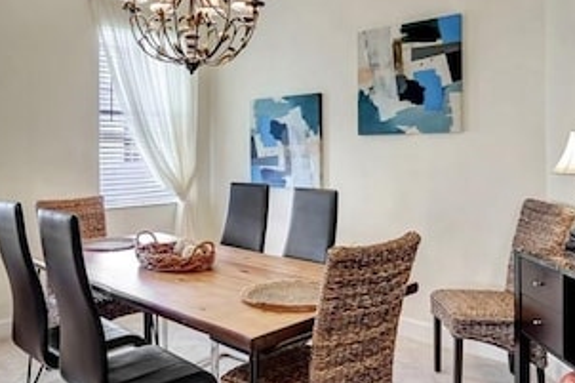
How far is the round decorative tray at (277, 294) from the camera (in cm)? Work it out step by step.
Edge pixels: (243, 295), (320, 295)
True span ~ 29.8 cm
Apparent span = 320 - 243 = 77 px
Focal length ~ 530 px
Depth = focal length * true span / apparent span = 530 * 29.8 / 77 = 205.1 cm
